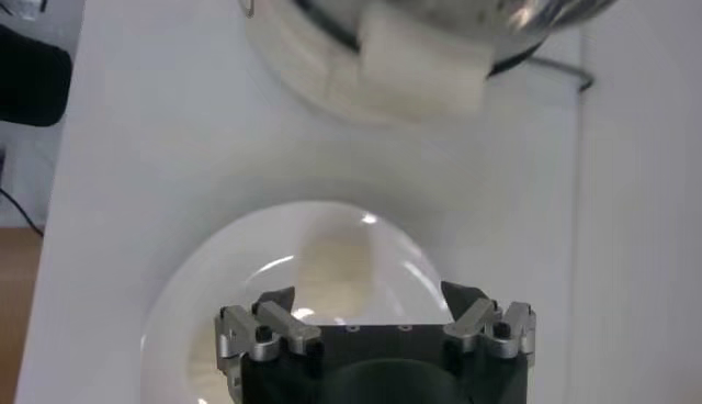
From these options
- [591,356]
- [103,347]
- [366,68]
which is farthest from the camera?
[591,356]

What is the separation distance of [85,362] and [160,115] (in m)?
0.234

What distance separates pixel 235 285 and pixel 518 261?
0.339 metres

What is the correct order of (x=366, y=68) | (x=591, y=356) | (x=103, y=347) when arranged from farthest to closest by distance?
(x=591, y=356) > (x=103, y=347) > (x=366, y=68)

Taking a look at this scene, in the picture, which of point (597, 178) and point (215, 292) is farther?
point (597, 178)

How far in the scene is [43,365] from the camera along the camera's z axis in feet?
1.019

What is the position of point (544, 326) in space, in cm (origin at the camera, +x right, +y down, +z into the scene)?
(24.3, 15.4, 46.3)

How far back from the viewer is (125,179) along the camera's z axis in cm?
33.8

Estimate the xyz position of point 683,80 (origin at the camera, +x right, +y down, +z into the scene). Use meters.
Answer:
(0.357, -0.136, 0.392)

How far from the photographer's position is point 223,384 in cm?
34.6

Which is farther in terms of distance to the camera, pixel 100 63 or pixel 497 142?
pixel 497 142

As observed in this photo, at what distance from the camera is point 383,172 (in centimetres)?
41.3

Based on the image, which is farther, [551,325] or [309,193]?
[551,325]

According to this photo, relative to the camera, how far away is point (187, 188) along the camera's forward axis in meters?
0.353

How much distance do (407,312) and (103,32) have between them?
16.26 inches

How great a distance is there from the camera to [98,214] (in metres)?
0.330

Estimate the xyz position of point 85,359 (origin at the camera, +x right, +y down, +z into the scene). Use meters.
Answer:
(-0.239, 0.136, 0.319)

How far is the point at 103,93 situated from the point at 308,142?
197 mm

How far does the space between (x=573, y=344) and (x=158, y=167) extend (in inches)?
20.74

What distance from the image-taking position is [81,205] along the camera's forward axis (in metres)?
0.327

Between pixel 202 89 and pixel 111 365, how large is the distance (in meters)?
0.271

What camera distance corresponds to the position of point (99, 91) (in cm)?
33.7

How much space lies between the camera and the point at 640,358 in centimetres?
38.3
